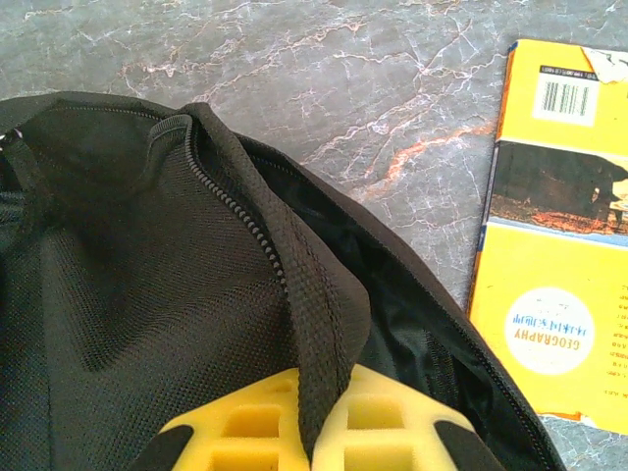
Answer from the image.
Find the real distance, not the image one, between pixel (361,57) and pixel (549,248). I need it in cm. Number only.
16.7

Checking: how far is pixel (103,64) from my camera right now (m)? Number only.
0.259

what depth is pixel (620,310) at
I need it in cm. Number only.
22.4

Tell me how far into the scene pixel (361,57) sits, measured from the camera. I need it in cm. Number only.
24.9

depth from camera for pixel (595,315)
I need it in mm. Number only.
225

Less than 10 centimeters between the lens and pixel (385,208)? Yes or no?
No

